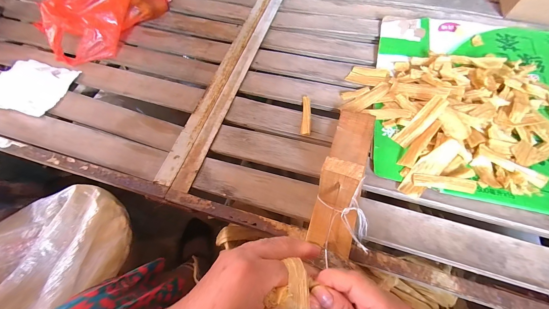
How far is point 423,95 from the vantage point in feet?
1.308

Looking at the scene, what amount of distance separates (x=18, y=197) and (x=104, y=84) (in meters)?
0.267

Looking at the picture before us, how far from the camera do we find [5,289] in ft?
1.129

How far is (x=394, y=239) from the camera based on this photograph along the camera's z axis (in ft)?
1.073

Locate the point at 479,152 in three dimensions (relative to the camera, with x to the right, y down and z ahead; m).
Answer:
(0.312, -0.002, 0.353)

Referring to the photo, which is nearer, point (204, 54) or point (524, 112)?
point (524, 112)

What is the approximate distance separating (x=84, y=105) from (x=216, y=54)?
29.0 cm

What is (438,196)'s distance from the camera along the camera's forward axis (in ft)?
1.149

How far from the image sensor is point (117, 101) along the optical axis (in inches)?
26.92

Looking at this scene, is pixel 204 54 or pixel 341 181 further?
pixel 204 54

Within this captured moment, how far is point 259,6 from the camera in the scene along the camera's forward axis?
613 mm

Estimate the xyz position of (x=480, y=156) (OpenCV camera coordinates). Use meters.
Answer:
(0.317, 0.002, 0.355)

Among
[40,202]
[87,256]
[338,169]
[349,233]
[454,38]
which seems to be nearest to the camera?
[338,169]

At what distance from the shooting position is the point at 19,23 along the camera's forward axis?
1.963 feet

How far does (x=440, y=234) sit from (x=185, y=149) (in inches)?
16.80

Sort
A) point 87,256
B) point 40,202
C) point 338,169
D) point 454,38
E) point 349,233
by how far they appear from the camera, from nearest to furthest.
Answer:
point 338,169 → point 349,233 → point 87,256 → point 40,202 → point 454,38

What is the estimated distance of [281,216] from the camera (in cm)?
54.7

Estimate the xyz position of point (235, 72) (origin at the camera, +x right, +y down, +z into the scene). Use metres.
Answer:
(-0.085, -0.179, 0.505)

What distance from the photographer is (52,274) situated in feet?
1.092

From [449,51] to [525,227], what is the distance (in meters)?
0.349

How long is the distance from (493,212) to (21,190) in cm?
81.2

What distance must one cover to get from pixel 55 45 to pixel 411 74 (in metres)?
0.721
